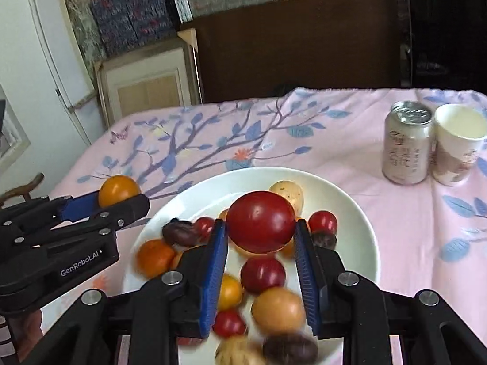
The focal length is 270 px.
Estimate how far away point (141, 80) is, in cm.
119.4
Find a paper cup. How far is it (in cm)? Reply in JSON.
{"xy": [460, 142], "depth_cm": 23.5}
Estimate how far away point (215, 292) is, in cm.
8.6
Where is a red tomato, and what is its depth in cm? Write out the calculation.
Pixel: (261, 227)
Endpoints: (226, 226), (296, 219)
Span in the image = sqrt((296 - 226)^2 + (226 - 219)^2) = 70 px
True span ≈ 3.1 cm
Depth = focal length * true span / span in the image = 270 * 3.1 / 70 = 12.0 cm
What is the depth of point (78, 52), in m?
1.159
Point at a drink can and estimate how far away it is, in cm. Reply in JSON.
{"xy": [407, 142], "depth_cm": 27.1}
